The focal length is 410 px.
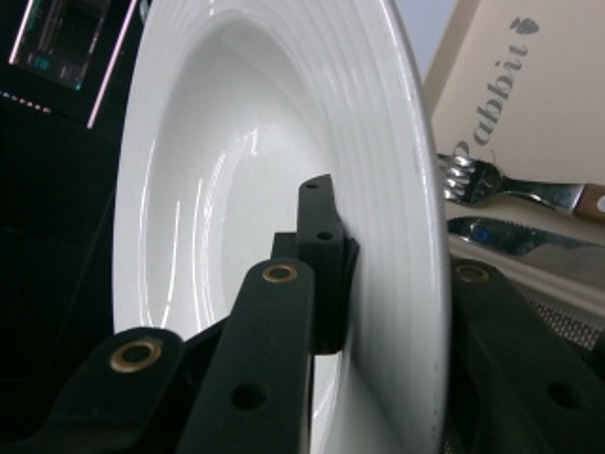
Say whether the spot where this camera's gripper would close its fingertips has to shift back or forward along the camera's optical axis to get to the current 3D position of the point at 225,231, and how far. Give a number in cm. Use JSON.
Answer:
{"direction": "forward", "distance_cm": 8.7}

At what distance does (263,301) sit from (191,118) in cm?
14.7

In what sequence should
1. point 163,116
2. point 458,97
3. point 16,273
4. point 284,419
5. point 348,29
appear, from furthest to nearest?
1. point 16,273
2. point 458,97
3. point 163,116
4. point 348,29
5. point 284,419

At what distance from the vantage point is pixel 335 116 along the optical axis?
0.292 feet

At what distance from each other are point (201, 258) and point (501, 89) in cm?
17.8

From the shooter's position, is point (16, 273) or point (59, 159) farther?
point (59, 159)

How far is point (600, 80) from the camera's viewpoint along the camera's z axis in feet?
0.55

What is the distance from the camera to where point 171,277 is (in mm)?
212

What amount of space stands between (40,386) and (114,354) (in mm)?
1349

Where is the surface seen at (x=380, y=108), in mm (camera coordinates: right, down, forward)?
(14, -22, 74)

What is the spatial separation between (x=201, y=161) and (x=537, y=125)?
0.527 ft

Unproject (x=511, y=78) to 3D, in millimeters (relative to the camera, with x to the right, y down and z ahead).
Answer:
(108, -77, 206)

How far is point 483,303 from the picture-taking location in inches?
2.67

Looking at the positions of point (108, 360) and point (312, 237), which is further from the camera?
point (312, 237)

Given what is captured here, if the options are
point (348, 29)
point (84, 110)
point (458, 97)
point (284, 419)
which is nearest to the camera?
point (284, 419)

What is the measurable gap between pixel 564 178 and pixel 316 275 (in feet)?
0.45

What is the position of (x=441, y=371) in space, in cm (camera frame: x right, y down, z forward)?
(2.2, 2.3, 6.4)

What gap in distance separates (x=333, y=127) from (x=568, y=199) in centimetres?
11.1

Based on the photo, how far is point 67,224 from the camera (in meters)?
1.64

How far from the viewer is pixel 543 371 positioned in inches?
2.06

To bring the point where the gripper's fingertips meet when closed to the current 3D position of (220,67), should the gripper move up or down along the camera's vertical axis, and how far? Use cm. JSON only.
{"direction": "up", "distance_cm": 6.7}

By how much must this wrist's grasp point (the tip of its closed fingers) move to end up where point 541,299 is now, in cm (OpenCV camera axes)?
(7.6, 2.6, 4.2)

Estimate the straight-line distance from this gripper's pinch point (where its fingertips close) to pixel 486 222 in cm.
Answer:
10.7

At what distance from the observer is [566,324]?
0.467 feet

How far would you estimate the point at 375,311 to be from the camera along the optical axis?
0.08 m

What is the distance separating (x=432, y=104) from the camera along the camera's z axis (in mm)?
248

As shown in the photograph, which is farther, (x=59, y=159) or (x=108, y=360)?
(x=59, y=159)
